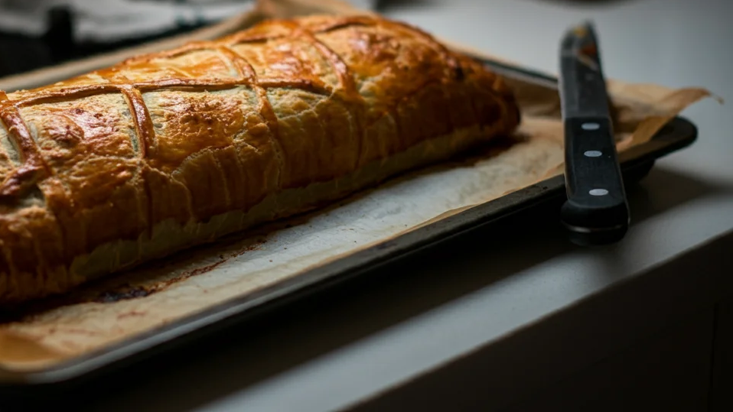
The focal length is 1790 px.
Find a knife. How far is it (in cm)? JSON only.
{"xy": [589, 146], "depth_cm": 76.3}
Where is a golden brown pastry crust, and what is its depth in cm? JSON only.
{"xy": [165, 150], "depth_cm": 74.4}
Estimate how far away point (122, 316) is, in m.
0.70
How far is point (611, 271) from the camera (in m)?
0.72
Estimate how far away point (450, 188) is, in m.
0.80
